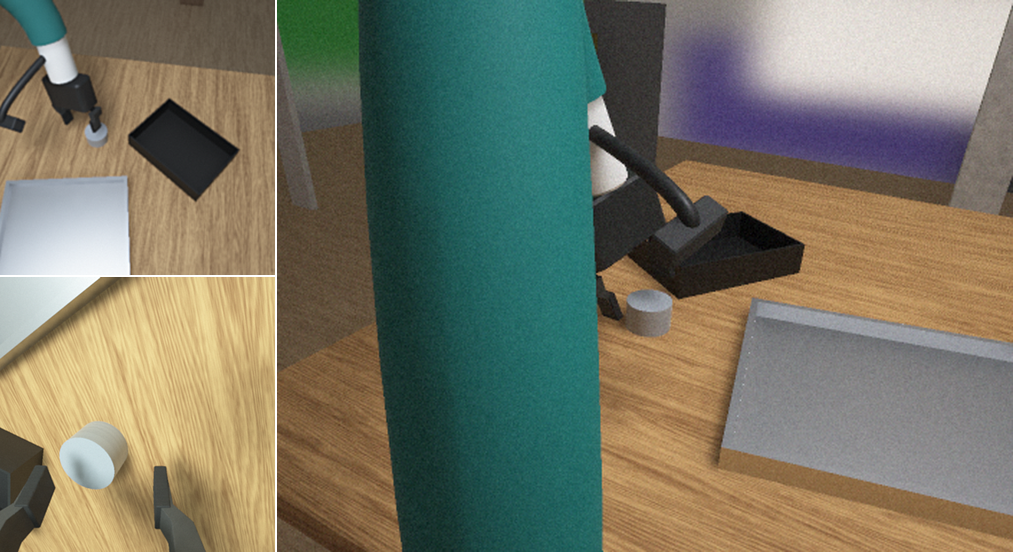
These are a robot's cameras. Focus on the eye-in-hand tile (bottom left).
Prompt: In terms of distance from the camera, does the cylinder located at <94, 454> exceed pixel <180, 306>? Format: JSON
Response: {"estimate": true}

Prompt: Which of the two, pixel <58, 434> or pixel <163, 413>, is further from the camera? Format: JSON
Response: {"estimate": "pixel <58, 434>"}

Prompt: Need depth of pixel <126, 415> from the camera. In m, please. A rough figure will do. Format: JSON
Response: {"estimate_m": 0.18}

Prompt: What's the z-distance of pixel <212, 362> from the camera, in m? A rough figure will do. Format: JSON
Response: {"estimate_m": 0.14}

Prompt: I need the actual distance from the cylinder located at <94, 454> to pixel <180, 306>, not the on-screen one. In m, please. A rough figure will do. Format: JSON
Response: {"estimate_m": 0.12}

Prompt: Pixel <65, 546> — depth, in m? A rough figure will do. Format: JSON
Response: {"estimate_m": 0.28}

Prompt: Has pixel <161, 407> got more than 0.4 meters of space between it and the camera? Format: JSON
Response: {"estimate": false}

